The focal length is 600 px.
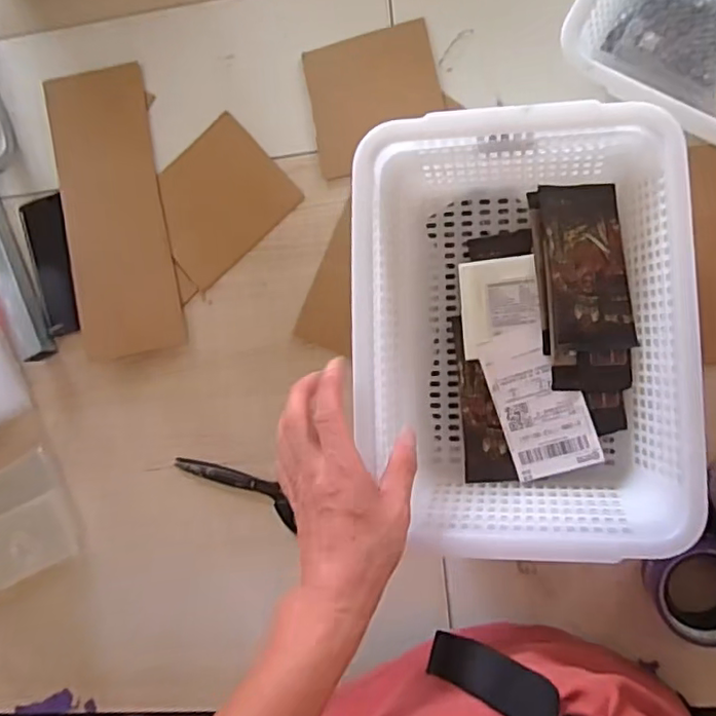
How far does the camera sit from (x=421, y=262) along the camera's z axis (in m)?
0.575

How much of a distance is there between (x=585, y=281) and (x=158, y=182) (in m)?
0.498

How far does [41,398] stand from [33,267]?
157mm

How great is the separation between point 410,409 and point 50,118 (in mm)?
553

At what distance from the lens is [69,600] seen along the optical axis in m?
0.762

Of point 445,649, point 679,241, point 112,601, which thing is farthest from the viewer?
point 112,601

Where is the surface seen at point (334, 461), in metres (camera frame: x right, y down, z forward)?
(-0.014, 0.072, 0.453)

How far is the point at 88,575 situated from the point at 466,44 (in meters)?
0.739

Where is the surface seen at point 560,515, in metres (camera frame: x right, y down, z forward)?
(0.169, 0.126, 0.498)

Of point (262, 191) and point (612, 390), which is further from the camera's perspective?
point (262, 191)

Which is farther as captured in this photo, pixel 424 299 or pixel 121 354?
pixel 121 354

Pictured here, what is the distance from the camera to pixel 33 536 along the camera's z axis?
2.480 feet

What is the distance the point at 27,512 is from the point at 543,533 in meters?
0.591

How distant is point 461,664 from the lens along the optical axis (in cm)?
47.0

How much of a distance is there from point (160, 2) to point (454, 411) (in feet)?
1.936

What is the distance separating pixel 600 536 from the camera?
46.6 cm

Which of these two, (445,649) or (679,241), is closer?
(679,241)

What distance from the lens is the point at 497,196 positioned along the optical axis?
1.840ft

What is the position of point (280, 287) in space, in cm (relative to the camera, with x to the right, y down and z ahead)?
(-8.3, -8.5, 68.7)

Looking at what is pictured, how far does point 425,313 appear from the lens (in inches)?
22.59

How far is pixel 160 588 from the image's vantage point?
2.417 feet

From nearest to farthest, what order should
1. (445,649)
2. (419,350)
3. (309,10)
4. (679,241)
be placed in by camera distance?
(679,241), (445,649), (419,350), (309,10)

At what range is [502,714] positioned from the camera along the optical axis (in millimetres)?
401
